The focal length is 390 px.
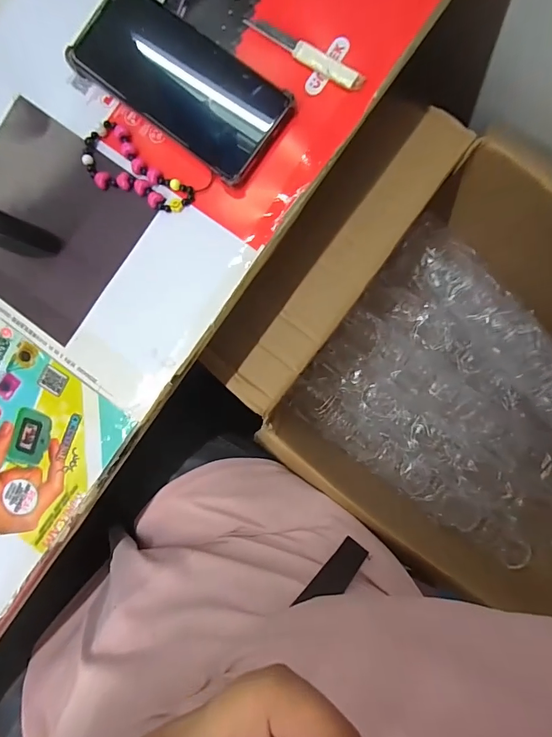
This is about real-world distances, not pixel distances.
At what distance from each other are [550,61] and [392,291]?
0.32 meters

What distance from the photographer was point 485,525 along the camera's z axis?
2.101 feet

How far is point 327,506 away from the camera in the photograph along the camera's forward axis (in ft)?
1.41

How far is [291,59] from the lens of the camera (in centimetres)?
29.6

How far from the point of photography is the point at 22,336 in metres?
0.31

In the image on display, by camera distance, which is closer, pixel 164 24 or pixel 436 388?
pixel 164 24

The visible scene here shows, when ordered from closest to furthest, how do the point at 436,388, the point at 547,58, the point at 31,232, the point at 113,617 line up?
the point at 31,232
the point at 113,617
the point at 547,58
the point at 436,388

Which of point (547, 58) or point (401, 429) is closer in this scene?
point (547, 58)

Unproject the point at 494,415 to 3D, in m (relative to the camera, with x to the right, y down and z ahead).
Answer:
(0.366, 0.079, 0.659)

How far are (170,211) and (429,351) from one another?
1.605 ft

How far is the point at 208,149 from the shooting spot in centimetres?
34.1

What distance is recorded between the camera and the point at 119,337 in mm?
308

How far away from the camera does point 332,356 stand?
0.65 metres

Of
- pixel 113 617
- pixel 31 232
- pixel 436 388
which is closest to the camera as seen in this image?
pixel 31 232

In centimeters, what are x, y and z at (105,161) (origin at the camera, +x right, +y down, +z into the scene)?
(-13.3, -16.1, 30.8)

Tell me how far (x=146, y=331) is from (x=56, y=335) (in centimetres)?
7.4

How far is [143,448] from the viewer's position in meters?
0.46

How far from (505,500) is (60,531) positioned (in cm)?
62.8

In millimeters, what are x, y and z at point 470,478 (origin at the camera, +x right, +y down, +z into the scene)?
(314, 177, 637)

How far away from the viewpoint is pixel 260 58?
298 millimetres

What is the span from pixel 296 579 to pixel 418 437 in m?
0.39

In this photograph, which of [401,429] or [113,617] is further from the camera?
[401,429]

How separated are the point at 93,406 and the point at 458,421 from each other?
56.8 centimetres
